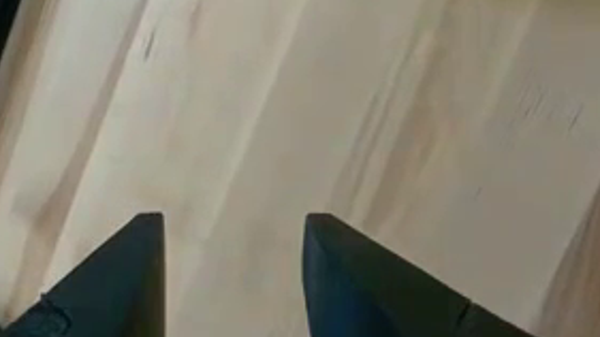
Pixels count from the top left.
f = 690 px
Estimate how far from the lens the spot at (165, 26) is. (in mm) 342
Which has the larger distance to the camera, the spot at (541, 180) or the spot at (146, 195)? spot at (146, 195)
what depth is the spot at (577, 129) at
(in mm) 260
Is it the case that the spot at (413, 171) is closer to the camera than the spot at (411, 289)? nope
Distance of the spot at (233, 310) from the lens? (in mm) 317
